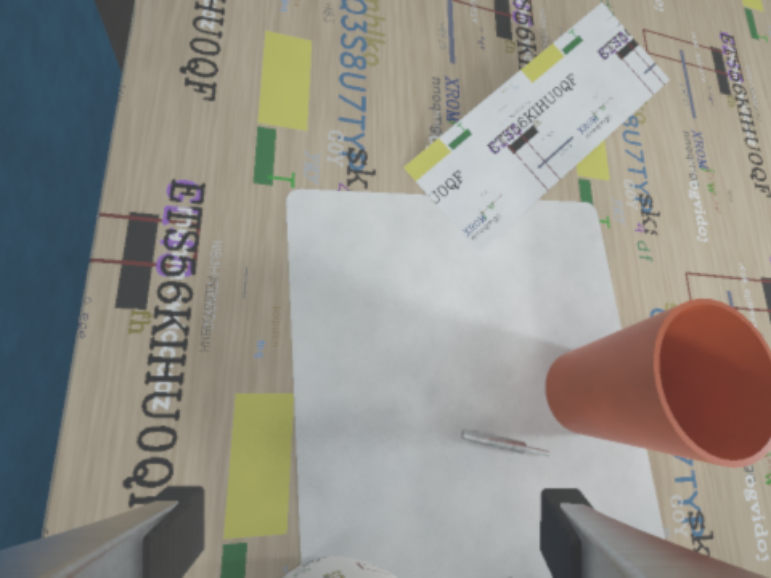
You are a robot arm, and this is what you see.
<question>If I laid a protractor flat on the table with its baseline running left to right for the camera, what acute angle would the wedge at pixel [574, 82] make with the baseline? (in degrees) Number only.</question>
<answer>43</answer>
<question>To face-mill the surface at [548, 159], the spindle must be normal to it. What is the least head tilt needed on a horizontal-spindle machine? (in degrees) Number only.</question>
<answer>76</answer>
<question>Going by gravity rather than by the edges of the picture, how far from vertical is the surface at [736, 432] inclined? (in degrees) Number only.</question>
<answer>7</answer>
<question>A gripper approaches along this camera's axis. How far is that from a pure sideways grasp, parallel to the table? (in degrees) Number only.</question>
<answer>69</answer>
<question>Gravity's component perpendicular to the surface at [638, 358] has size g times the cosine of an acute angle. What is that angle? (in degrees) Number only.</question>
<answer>84</answer>
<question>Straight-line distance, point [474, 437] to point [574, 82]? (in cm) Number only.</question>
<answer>26</answer>
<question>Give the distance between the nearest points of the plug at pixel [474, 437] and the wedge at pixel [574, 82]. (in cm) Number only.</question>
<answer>12</answer>
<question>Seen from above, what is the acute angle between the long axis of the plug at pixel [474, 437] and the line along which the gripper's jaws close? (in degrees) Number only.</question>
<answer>12</answer>
